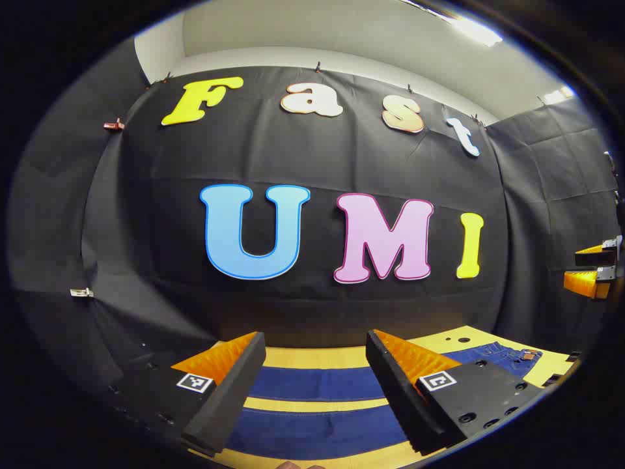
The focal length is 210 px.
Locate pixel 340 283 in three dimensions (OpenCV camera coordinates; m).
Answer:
(0.088, 0.174, 0.630)

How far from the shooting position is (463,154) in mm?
667

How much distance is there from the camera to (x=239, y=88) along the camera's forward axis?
60.8 cm

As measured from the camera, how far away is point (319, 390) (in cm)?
39.1

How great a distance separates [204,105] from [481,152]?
124.5 cm

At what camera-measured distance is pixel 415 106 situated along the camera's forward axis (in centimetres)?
64.2

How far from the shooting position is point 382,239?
620mm

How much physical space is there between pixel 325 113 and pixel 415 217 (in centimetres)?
51.1

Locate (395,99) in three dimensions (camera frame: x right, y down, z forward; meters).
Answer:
(0.339, -0.635, 0.641)

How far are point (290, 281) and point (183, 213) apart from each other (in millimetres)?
428

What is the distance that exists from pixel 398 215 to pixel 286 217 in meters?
0.35

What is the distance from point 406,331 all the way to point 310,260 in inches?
19.72

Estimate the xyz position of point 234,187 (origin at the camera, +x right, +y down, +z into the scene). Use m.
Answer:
(-0.239, -0.162, 0.589)

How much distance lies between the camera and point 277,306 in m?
0.63

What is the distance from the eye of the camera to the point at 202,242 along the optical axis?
585 millimetres

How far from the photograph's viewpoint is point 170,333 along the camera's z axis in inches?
22.12

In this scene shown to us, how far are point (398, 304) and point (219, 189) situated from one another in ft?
2.44

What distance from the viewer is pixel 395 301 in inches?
25.78
